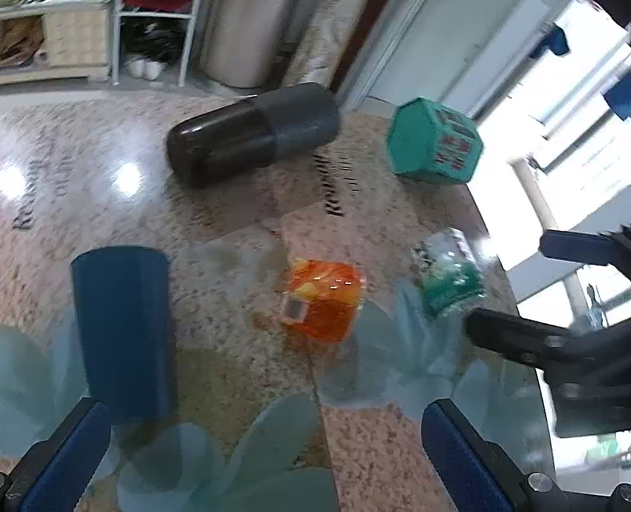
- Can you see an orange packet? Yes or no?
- yes
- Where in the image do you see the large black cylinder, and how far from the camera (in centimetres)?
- (252, 135), 32.5 centimetres
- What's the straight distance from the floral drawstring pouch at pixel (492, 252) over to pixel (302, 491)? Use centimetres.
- no floral drawstring pouch in this image
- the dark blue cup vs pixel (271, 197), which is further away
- pixel (271, 197)
